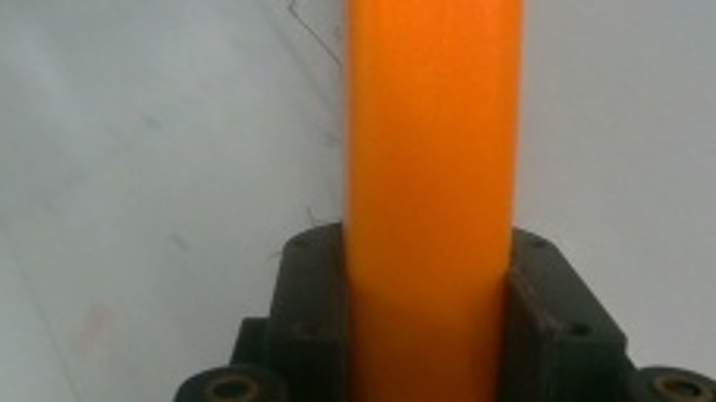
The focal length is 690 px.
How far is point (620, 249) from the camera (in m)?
0.153
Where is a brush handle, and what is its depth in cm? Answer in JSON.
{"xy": [431, 105], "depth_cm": 8.4}
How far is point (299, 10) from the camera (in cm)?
18.3
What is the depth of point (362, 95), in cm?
8.6
